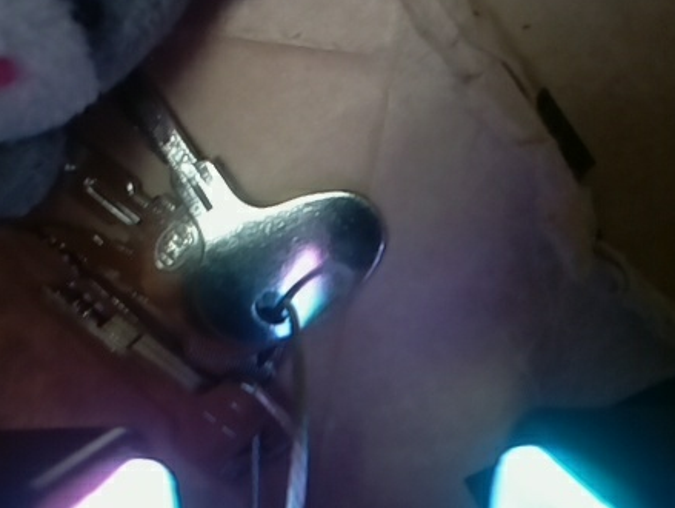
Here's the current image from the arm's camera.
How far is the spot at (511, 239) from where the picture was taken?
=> ~7.8 centimetres
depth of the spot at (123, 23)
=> ~5.7 centimetres
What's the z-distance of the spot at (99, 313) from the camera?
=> ~9.3 centimetres
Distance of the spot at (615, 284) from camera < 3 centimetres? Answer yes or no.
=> no
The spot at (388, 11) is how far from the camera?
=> ~7.0 centimetres
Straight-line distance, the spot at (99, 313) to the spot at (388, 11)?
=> ~7.2 centimetres
